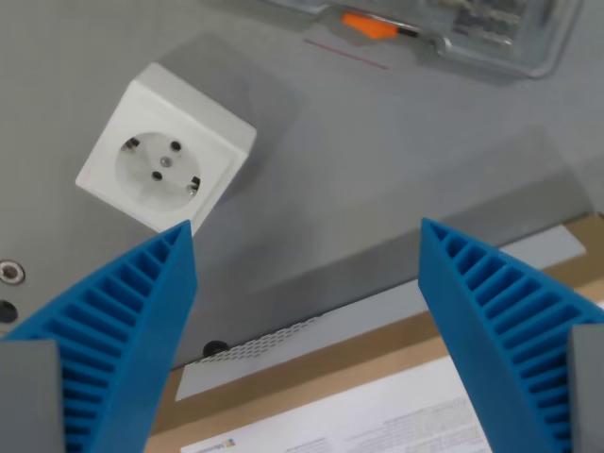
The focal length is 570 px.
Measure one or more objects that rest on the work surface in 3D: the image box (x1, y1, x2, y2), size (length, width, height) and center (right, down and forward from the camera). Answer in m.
1. white power socket: [76, 63, 256, 233]; [0.061, 0.061, 0.050]; [-0.066, -0.038, 0.291] m

